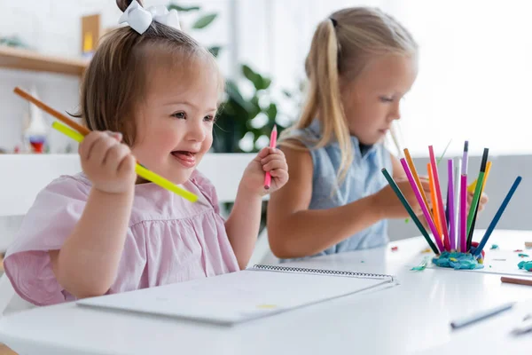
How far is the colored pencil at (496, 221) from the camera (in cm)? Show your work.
Edges: (521, 176), (474, 256)
True size parallel to the image plane ≈ 12.1 cm
Apparent size = √((521 - 474)² + (256 - 176)²) = 93 px
Focal length ≈ 620 px
Depth = focal length · true size / apparent size = 620 · 12.1 / 93 = 80.7 cm
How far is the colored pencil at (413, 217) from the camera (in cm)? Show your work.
Edges: (382, 168), (439, 255)
True size parallel to the image plane ≈ 14.0 cm
Apparent size = √((439 - 382)² + (255 - 168)²) = 104 px
Depth = focal length · true size / apparent size = 620 · 14.0 / 104 = 83.5 cm
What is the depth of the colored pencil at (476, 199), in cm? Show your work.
Edges: (487, 148), (466, 249)
True size parallel to the image plane ≈ 13.8 cm
Apparent size = √((487 - 466)² + (249 - 148)²) = 103 px
Depth = focal length · true size / apparent size = 620 · 13.8 / 103 = 83.1 cm
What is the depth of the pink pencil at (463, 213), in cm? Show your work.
Edges: (463, 174), (463, 252)
True size parallel to the image plane ≈ 10.4 cm
Apparent size = 252 - 174 = 78 px
Depth = focal length · true size / apparent size = 620 · 10.4 / 78 = 82.7 cm
